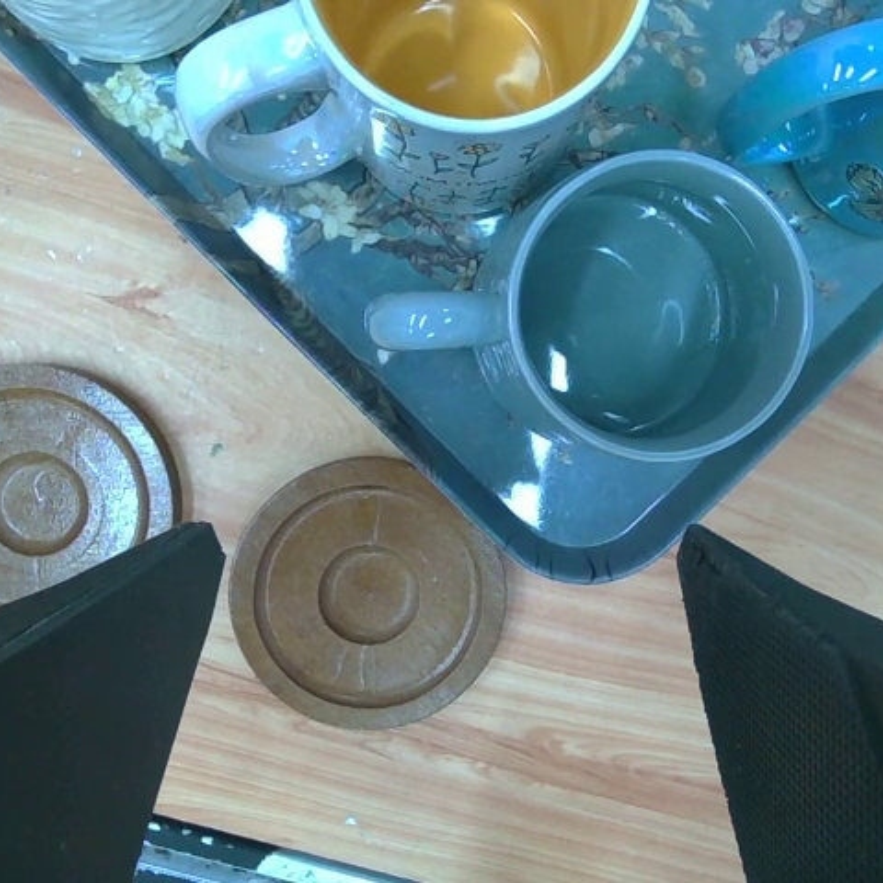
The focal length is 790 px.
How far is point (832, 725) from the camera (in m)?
0.088
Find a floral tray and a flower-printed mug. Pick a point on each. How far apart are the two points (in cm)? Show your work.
Floral tray: at (319, 247), depth ≈ 30.5 cm
Flower-printed mug: at (464, 155), depth ≈ 20.8 cm
Gap in the image plane ≈ 5.7 cm
Depth gap = 30.5 - 20.8 = 9.7 cm
Distance = √(gap in the image plane² + depth gap²) = √(5.7² + 9.7²) = 11.3 cm
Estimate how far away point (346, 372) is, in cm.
30.2
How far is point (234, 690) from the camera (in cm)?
32.3
